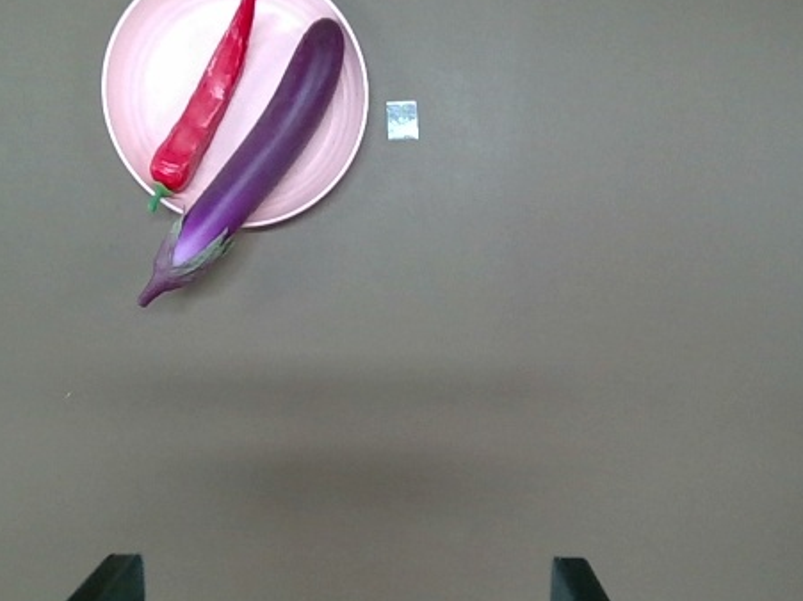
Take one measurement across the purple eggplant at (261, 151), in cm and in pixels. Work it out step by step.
Real span ≈ 22.9 cm
Edges: (167, 290), (342, 35)
Span in pixels = √((342 - 167)² + (290 - 35)²) = 309 px
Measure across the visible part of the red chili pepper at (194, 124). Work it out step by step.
Real span ≈ 16.2 cm
Edges: (149, 209), (254, 17)
Span in pixels = √((254 - 149)² + (209 - 17)²) = 219 px
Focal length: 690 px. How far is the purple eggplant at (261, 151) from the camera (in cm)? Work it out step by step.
Distance = focal length · real span / span in pixels = 690 · 22.9 / 309 = 51.1 cm
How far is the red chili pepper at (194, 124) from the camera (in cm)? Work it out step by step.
Distance = focal length · real span / span in pixels = 690 · 16.2 / 219 = 51.0 cm
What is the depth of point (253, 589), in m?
0.585
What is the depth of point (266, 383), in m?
0.565
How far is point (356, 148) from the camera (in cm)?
54.8
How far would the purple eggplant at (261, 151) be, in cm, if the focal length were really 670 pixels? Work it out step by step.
Distance = focal length · real span / span in pixels = 670 · 22.9 / 309 = 49.7 cm
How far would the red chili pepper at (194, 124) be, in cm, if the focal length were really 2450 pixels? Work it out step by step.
Distance = focal length · real span / span in pixels = 2450 · 16.2 / 219 = 181.2 cm
